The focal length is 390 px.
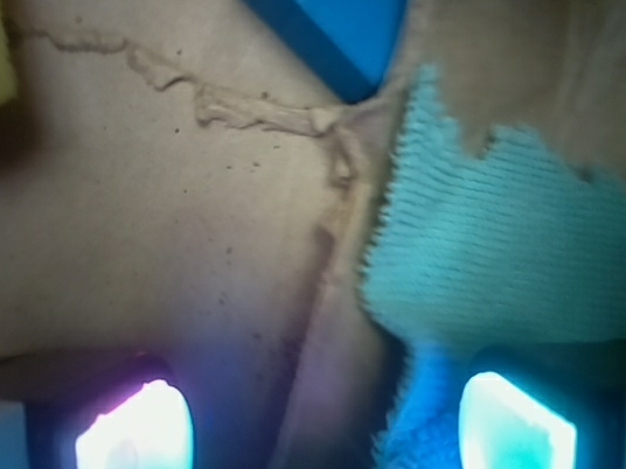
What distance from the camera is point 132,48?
0.066 metres

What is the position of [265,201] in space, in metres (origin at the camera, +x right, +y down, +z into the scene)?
(-0.009, -0.007, 0.077)

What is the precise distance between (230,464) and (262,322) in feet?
0.103

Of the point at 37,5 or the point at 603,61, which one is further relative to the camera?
the point at 603,61

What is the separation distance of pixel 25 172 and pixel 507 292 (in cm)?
9.6

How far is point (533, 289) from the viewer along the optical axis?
0.082 metres

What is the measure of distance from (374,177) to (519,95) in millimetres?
40

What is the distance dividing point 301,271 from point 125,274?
0.034 meters

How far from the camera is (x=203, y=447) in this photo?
0.076 metres

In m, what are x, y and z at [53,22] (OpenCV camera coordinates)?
(-0.044, -0.036, 0.061)

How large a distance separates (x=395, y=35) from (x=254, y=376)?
0.070m

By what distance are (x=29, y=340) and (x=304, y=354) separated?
52mm

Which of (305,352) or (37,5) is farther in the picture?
(305,352)

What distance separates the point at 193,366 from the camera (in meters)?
0.074

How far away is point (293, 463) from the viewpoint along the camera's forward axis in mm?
83

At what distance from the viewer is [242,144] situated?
2.95 inches

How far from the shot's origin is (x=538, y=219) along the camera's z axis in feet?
0.275

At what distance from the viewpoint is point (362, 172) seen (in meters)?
0.073

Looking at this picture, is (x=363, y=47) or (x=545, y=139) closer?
(x=363, y=47)

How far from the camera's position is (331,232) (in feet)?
0.269

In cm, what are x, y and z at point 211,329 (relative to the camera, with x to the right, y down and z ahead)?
(-2.0, 1.9, 7.5)
